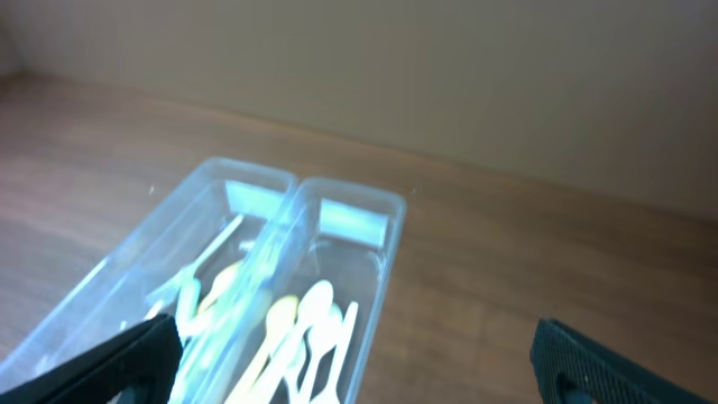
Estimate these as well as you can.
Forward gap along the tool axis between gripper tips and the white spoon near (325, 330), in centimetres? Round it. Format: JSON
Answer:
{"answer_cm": 23}
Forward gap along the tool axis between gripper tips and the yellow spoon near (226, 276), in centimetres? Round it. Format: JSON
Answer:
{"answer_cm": 30}
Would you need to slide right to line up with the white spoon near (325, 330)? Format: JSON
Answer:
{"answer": false}
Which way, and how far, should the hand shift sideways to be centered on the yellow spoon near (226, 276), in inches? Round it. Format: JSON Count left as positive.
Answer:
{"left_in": 6}
